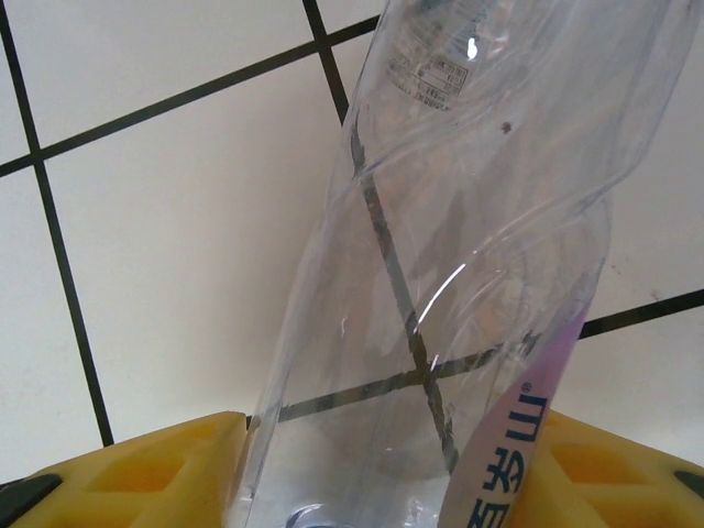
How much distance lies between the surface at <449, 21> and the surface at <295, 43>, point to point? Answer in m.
about 0.045 m

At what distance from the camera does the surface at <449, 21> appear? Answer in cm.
about 11.9 cm

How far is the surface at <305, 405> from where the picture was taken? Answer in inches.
about 4.8 in

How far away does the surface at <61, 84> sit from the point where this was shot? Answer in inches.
about 5.5 in

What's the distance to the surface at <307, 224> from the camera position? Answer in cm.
about 12.6 cm

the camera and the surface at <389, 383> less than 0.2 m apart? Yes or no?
yes

